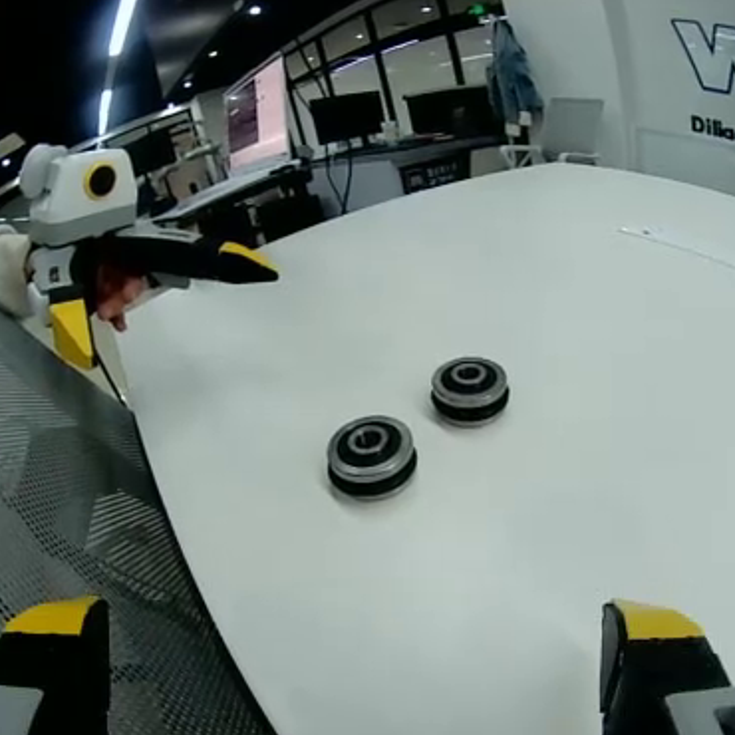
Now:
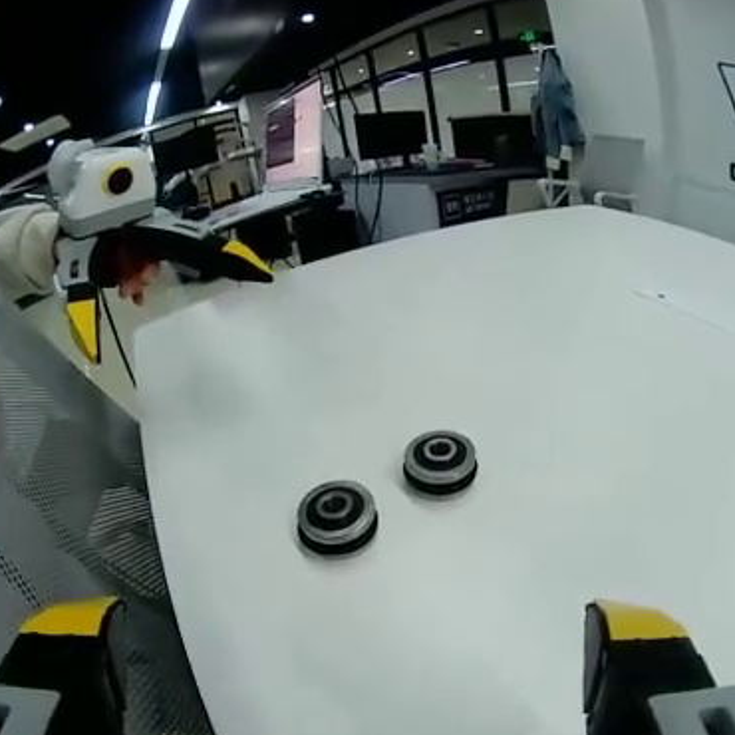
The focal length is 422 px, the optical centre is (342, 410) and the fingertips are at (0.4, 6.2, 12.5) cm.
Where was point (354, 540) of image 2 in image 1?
[392, 477]
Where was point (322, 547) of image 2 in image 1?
[357, 487]
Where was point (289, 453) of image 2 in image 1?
[303, 408]
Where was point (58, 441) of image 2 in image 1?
[48, 452]
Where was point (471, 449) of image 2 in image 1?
[501, 372]
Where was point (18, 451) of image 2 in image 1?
[6, 468]
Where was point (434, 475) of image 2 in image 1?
[465, 399]
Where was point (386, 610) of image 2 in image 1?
[428, 553]
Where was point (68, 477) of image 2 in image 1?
[61, 488]
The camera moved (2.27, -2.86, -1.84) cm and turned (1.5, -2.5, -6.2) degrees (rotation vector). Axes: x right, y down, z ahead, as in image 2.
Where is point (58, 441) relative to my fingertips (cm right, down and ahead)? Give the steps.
Same point in image 1: (48, 452)
Lens distortion: too large to triangulate
Depth ~ 27.0 cm
Right of the camera ~ -21.8 cm
Down from the camera ~ 2.4 cm
From the fingertips = (right, down, depth) - fingertips = (-21.8, 2.4, 27.0) - (0.4, 6.2, 12.5) = (-22.2, -3.8, 14.5) cm
Would the fingertips close on that exact spot? no
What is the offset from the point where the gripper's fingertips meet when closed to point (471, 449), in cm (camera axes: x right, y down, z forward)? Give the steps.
Same point in image 1: (501, 372)
Lens distortion: small
Without the rotation = (501, 372) rotated by (-1.5, 2.5, 6.2) degrees = (525, 401)
Disparity in x = 525 - 471 = 54 px
Pixels from centre = 525 - 342 = 183 px
Depth = (focal length * move right - pixels from centre * move ahead) / disparity = (422 * 2.27 - 183 * (-1.84)) / 54 = (957.94 - (-336.72)) / 54 = 1294.66 / 54 = 24.0 cm
Right of the camera ~ 7.7 cm
Down from the camera ~ 2.3 cm
From the fingertips = (right, down, depth) - fingertips = (7.7, 2.3, 24.0) - (0.4, 6.2, 12.5) = (7.3, -3.9, 11.5) cm
Would the fingertips close on that exact spot? no
